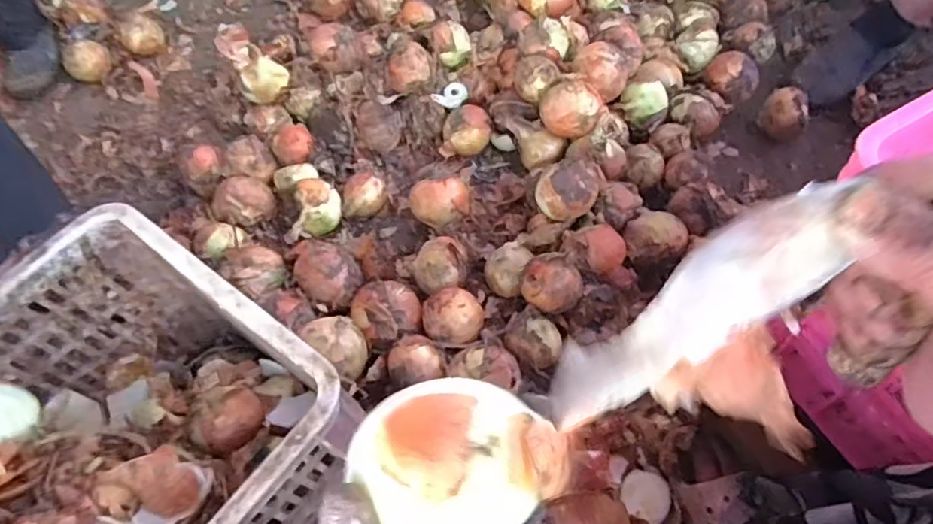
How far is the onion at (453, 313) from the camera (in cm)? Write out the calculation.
Edge pixels: (421, 316), (484, 316)
Actual size ≈ 8.1 cm
Size in pixels = 484 − 421 = 63 px
Focal length ≈ 580 px
Distance from the camera = focal length × actual size ÷ size in pixels = 580 × 8.1 ÷ 63 = 74.6 cm
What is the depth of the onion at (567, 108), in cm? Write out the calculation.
Edge pixels: (538, 108), (604, 108)
Actual size ≈ 9.8 cm
Size in pixels = 604 − 538 = 66 px
Distance from the camera = focal length × actual size ÷ size in pixels = 580 × 9.8 ÷ 66 = 86.1 cm
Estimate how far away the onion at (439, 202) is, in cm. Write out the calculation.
Edge pixels: (408, 202), (470, 202)
Actual size ≈ 9.2 cm
Size in pixels = 470 − 408 = 62 px
Distance from the camera = focal length × actual size ÷ size in pixels = 580 × 9.2 ÷ 62 = 86.1 cm
